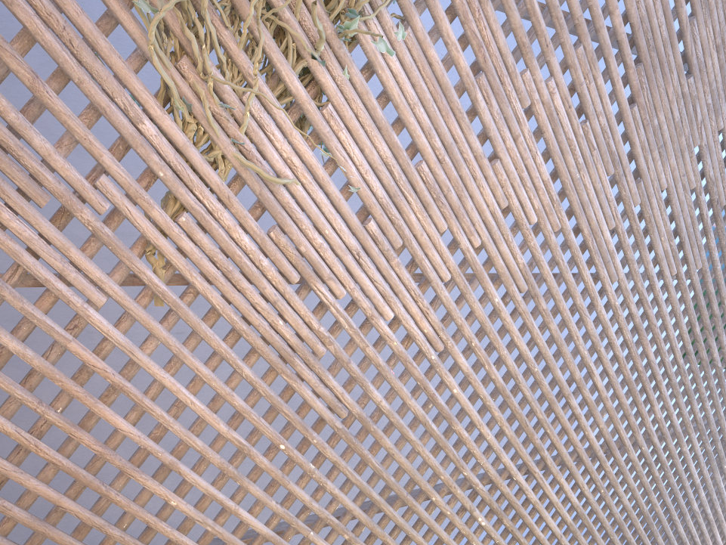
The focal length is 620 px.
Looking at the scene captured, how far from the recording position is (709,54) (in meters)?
2.82

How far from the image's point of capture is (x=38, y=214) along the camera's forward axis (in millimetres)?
1437

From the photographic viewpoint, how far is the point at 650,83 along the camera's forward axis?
2640 millimetres

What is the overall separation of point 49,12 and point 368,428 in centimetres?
122

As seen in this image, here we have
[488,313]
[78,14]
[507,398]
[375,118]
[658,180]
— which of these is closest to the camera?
[78,14]

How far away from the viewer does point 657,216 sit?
9.07 feet

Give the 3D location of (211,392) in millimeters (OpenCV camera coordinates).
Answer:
(-753, 558, 3097)

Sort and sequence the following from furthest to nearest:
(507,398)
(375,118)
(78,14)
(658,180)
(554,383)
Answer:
(658,180) → (554,383) → (507,398) → (375,118) → (78,14)

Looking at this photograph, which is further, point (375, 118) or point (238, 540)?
point (375, 118)

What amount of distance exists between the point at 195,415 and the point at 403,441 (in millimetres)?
1356

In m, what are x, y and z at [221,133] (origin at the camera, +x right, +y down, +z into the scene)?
(-0.33, -0.30, 1.68)

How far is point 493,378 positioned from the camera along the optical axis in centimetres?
228

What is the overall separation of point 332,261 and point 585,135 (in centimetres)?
111

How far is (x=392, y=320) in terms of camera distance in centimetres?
209

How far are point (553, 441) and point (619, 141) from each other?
3.57 feet

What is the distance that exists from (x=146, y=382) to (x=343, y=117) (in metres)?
1.67

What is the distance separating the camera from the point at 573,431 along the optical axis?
2.59 metres

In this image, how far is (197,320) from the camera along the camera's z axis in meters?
1.63

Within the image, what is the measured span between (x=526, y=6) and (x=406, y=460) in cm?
138

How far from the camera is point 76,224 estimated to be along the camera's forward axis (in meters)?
2.83

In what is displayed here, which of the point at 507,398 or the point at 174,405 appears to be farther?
the point at 507,398

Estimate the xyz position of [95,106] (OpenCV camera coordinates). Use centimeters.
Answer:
(-56, -32, 153)

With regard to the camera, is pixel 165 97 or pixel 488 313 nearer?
pixel 165 97
